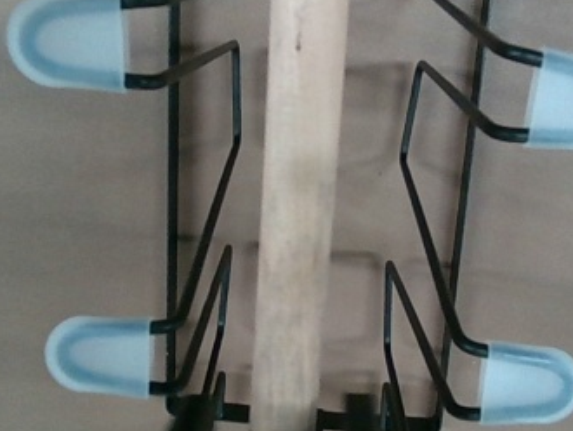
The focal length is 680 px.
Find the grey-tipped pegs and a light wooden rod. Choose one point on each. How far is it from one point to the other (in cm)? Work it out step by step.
Grey-tipped pegs: at (70, 40), depth ≈ 13.6 cm
Light wooden rod: at (299, 99), depth ≈ 11.7 cm
Difference across the image ≈ 4.9 cm
Depth difference = 13.6 - 11.7 = 1.9 cm
Straight-line distance = √(difference across the image² + depth difference²) = √(4.9² + 1.9²) = 5.3 cm
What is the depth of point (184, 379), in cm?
30.0
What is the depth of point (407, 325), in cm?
31.7
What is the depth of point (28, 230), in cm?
31.3
